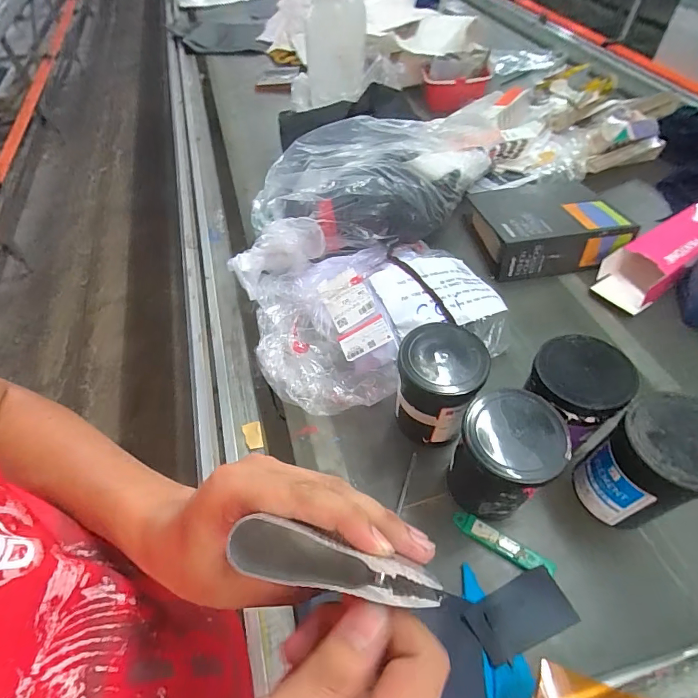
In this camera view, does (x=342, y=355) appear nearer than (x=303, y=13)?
Yes

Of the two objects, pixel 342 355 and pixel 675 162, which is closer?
pixel 342 355

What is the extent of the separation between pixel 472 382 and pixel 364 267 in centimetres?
32.8

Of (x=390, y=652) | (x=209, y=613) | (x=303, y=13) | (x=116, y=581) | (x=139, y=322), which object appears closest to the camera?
(x=390, y=652)

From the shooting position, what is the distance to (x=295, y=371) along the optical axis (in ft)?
2.072

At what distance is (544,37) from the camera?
1285 millimetres

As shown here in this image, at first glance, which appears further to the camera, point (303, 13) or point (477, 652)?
point (303, 13)

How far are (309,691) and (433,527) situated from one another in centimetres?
42.0

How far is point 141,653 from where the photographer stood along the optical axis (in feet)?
0.812

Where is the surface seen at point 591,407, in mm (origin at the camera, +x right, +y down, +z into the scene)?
(269, 65, 460)

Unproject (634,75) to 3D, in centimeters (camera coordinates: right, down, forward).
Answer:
(80.2, -76.6, 116.0)

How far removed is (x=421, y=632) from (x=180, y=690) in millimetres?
189

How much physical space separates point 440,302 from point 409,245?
15.7 centimetres

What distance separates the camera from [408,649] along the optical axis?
0.163 meters

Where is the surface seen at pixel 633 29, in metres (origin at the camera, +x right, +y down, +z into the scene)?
(1.408, -1.583, 2.048)

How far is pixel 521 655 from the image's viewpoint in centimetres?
44.8

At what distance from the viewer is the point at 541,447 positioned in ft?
1.426

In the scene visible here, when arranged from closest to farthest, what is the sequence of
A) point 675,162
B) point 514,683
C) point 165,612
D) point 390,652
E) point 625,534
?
point 390,652
point 165,612
point 514,683
point 625,534
point 675,162

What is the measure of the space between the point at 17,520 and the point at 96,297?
1826 mm

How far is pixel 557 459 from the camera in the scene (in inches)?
16.75

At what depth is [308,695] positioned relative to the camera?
0.507ft

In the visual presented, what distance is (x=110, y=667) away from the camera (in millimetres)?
228

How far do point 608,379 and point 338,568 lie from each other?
0.424 m
